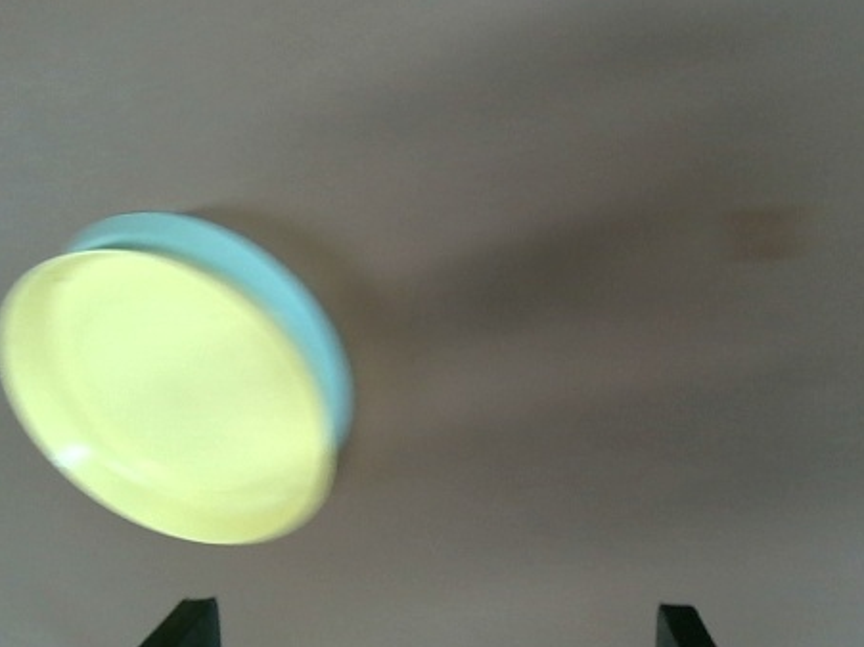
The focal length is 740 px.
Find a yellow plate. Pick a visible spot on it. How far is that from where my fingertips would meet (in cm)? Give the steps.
Where the fingertips would meet: pixel (444, 617), depth ≈ 16.4 cm
Yellow plate: pixel (158, 387), depth ≈ 40.9 cm
Forward = object depth − fingertip depth = 40.9 − 16.4 = 24.5 cm
Right of the fingertips ≈ -17.5 cm
Down from the fingertips ≈ -3.8 cm
Distance = √(forward² + right² + down²) = √(24.5² + (-17.5)² + (-3.8)²) = 30.3 cm
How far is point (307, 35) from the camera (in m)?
0.32
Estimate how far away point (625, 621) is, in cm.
44.1
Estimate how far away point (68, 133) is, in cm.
36.6
